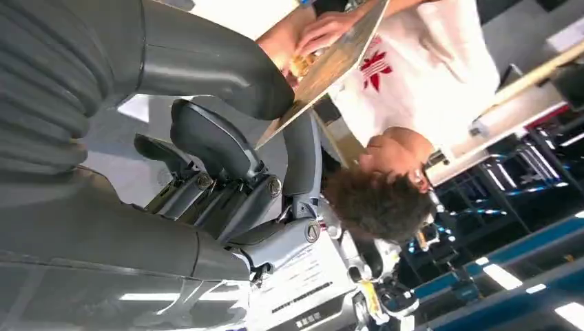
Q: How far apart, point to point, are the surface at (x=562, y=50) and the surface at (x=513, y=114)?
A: about 54 centimetres
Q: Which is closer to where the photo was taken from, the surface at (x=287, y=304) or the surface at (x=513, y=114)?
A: the surface at (x=513, y=114)
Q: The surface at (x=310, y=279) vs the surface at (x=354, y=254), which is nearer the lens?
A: the surface at (x=354, y=254)
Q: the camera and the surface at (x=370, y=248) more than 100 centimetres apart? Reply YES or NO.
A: YES
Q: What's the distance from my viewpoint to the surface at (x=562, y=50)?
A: about 206 centimetres
